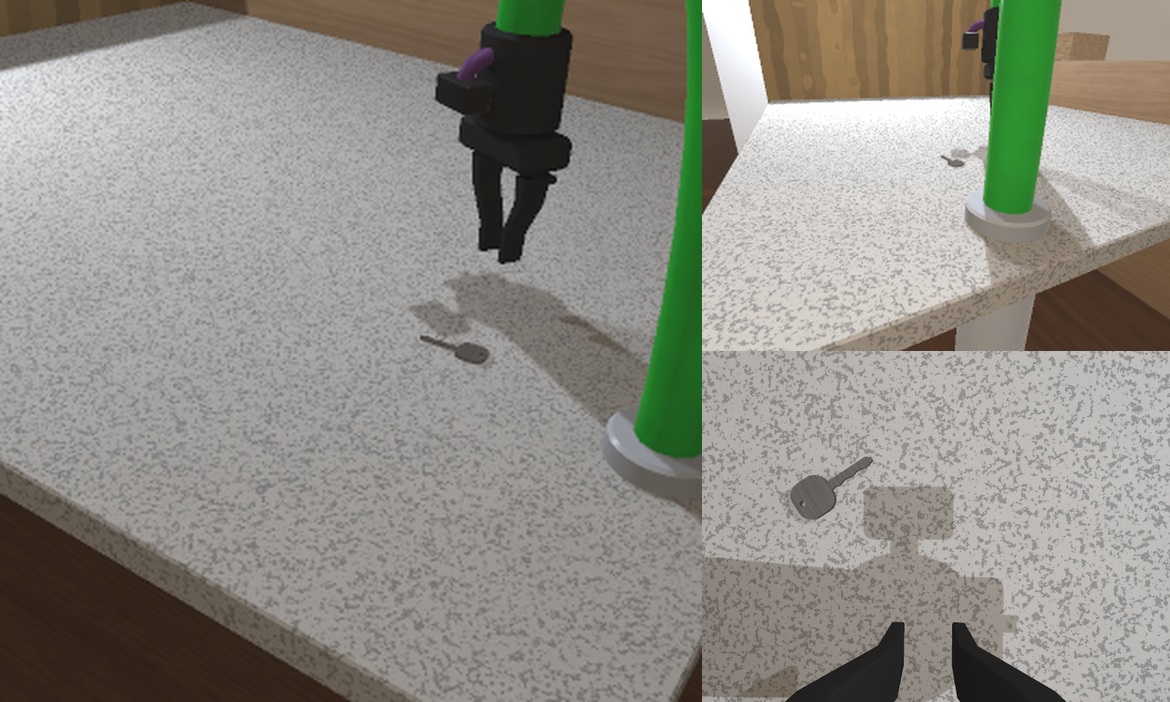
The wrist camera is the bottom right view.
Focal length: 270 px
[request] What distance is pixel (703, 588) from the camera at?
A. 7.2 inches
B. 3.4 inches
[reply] A.
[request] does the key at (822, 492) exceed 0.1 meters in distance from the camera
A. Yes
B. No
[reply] A.
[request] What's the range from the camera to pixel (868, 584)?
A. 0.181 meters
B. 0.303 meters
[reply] A.
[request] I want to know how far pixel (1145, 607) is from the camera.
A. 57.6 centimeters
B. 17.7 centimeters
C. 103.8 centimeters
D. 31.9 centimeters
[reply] B.
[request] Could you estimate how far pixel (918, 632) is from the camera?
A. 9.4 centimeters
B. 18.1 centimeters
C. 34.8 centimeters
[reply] B.
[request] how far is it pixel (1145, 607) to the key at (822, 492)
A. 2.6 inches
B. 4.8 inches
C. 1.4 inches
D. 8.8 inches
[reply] D.
